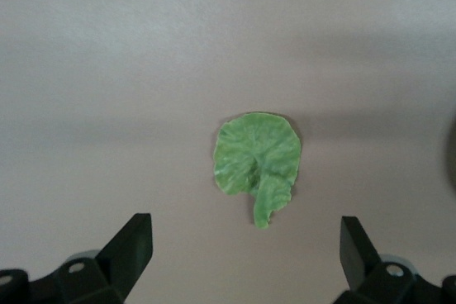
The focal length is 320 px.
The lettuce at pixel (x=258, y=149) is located 22.2cm from the end effector's fingertips.
